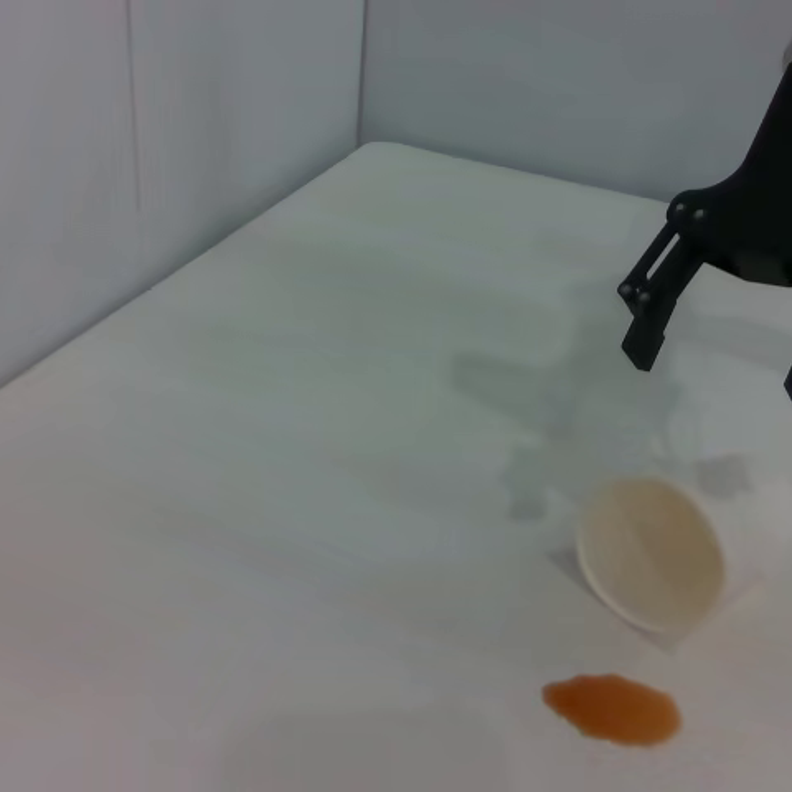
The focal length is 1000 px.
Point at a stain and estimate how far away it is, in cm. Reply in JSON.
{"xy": [614, 708], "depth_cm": 39.9}
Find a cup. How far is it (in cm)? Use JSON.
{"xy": [654, 553], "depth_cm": 45.0}
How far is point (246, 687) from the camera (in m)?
0.387
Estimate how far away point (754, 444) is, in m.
0.571
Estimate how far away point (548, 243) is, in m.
0.783
